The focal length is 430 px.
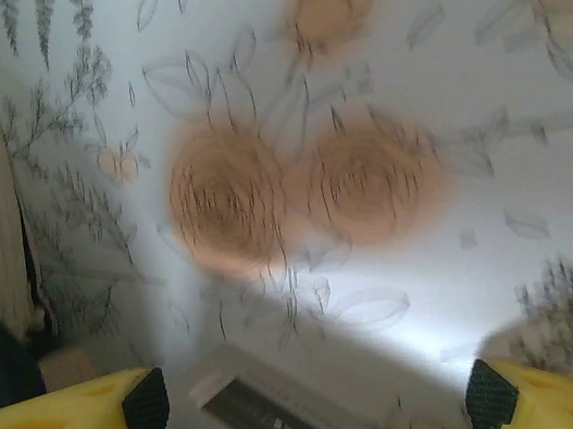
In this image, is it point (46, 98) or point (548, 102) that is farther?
point (46, 98)

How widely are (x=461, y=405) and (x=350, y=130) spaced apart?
67 millimetres

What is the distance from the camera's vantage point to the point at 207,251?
0.12 m

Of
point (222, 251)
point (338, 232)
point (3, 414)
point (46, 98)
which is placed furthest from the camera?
point (46, 98)

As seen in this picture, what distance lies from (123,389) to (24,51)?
12.8cm

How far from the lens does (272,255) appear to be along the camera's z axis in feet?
0.37

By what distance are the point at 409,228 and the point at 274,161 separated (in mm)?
37

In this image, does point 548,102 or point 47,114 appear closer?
point 548,102

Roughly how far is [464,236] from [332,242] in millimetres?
31

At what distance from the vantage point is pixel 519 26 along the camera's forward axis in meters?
0.07

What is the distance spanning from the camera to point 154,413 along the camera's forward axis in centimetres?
8.9

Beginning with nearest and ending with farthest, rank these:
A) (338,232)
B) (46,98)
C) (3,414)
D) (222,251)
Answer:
(3,414) < (338,232) < (222,251) < (46,98)

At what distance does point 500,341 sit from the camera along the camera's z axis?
8.6 cm

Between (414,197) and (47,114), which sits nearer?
(414,197)

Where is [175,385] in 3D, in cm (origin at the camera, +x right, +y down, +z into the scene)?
(-3.0, 4.6, 11.5)

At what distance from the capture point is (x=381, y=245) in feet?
0.32

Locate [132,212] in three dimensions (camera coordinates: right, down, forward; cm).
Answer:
(-4.9, -0.1, 13.9)

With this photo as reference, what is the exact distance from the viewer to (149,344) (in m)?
0.15

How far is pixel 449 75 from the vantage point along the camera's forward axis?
0.08 m

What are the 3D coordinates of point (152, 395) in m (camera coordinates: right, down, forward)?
(-0.027, 0.037, 0.088)

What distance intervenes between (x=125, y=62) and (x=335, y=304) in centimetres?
9.2

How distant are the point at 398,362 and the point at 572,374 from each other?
0.04 metres

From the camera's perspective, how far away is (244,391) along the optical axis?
0.11 metres
